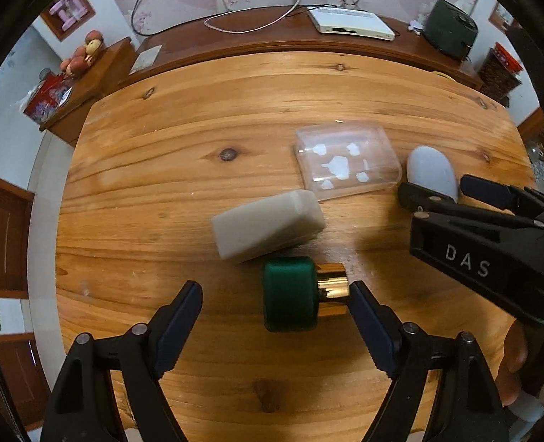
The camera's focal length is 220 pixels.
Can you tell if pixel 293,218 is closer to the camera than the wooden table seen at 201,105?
Yes.
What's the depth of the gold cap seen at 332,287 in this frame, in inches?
4 inches.
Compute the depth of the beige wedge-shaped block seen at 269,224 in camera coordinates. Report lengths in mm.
101 millimeters.
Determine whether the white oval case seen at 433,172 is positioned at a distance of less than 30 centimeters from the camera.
Yes.
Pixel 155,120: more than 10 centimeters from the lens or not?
Yes.
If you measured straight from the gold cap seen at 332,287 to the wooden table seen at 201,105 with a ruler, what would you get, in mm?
179 millimeters.
